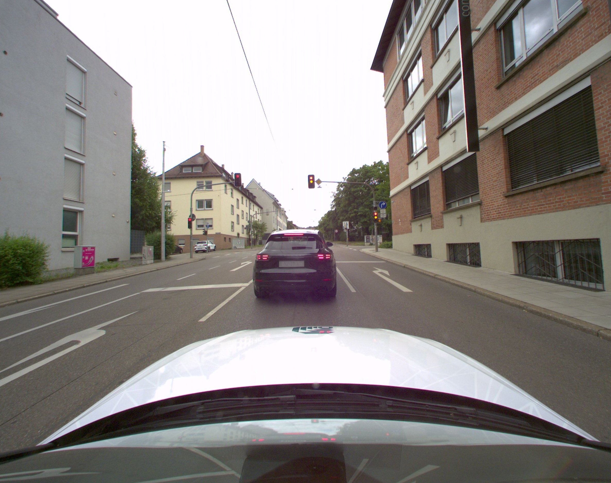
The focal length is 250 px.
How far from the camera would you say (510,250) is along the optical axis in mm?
7999

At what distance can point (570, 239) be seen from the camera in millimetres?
6314

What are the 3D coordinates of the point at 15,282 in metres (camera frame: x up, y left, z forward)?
(-1.42, 10.37, 9.15)

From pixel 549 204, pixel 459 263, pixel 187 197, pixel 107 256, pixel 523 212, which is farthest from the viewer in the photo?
pixel 187 197

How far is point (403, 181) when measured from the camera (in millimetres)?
16823

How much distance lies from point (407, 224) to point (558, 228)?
1032 cm

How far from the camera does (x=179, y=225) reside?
3784 centimetres

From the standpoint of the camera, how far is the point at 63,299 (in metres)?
7.36

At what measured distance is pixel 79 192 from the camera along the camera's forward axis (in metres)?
14.3

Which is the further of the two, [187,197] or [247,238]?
[247,238]

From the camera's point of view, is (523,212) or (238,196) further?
(238,196)

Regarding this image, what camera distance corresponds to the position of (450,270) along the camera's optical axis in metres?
9.03

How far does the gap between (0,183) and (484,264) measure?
19821 millimetres

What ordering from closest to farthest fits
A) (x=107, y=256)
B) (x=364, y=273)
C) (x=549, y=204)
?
(x=549, y=204) < (x=364, y=273) < (x=107, y=256)

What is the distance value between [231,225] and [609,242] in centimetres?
4175

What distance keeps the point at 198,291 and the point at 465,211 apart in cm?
1050

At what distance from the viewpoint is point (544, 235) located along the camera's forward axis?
6797 millimetres

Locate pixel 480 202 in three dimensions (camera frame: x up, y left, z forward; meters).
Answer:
(1.46, -6.61, 9.25)

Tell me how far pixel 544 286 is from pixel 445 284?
218 centimetres

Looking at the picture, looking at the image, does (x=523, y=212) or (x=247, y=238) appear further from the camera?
(x=247, y=238)

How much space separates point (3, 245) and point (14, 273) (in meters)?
1.00

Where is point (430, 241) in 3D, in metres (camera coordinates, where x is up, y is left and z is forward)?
(0.02, -6.76, 13.31)

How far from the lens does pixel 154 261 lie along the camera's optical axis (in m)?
17.5
